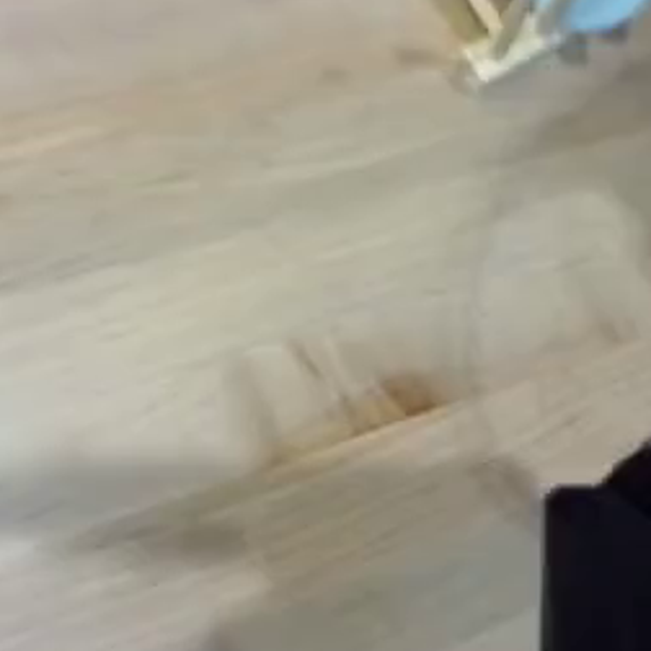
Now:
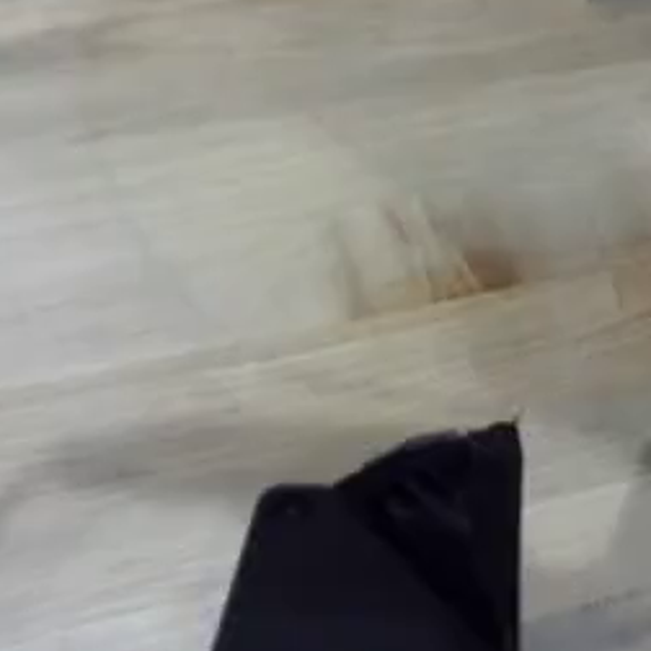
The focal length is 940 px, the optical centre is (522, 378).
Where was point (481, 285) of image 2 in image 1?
[402, 411]
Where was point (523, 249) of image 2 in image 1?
[440, 368]
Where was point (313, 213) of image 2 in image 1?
[214, 356]
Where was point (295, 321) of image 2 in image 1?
[206, 476]
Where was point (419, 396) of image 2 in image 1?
[348, 538]
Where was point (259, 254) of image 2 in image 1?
[159, 409]
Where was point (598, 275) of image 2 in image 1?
[519, 383]
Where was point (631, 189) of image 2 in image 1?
[544, 290]
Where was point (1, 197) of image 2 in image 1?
out of view
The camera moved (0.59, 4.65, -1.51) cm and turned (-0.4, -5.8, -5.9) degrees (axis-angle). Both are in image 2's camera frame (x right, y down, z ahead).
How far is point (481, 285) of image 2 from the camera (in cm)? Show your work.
Match in image 1: (402, 411)
Lens distortion: small
Without the rotation = (402, 411) rotated by (0.4, 5.8, 5.9) degrees = (495, 397)
Shift in y = 397 − 285 = 112 px
Pixels from centre = 397 − 378 = 19 px
Depth = (focal length × move down − pixels from centre × move ahead) / shift = (940 × 4.65 − 19 × (-1.51)) / 112 = (4371 − (-28.69)) / 112 = 4399.69 / 112 = 39.3 cm
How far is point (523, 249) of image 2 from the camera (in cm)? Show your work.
Match in image 1: (440, 368)
Lens distortion: small
Without the rotation = (440, 368) rotated by (0.4, 5.8, 5.9) degrees = (537, 358)
Shift in y = 358 − 249 = 109 px
Pixels from centre = 358 − 378 = -20 px
Depth = (focal length × move down − pixels from centre × move ahead) / shift = (940 × 4.65 − (-20) × (-1.51)) / 109 = (4371 − 30.2) / 109 = 4340.8 / 109 = 39.8 cm
